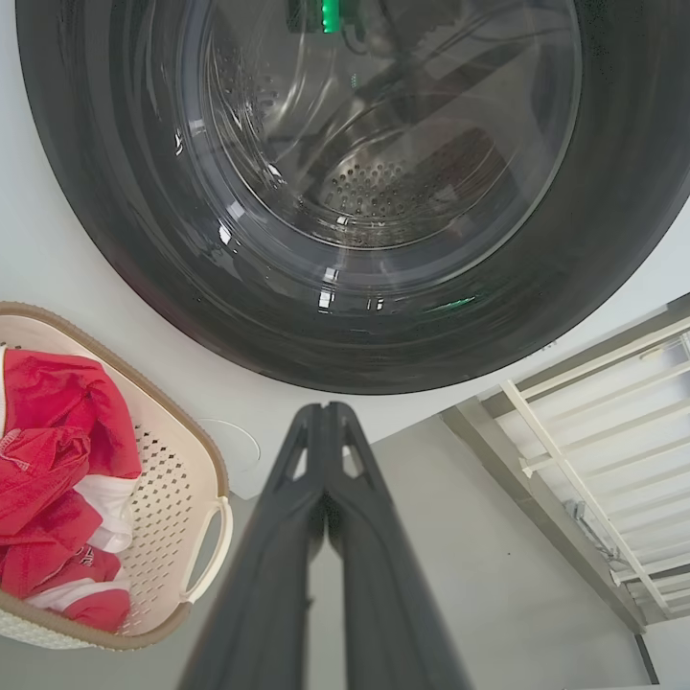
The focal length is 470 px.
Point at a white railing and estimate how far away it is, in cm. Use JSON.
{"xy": [685, 432], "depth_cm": 174.2}
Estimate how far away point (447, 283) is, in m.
0.414
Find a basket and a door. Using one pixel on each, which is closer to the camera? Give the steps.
Basket: pixel (176, 459), depth: about 50.4 cm
Door: pixel (646, 239), depth: about 34.9 cm
Comparison: 34.9 < 50.4
Closer: door
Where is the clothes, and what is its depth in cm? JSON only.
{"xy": [13, 471], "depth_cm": 33.6}
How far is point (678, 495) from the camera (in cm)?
186.9
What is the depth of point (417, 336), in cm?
43.0
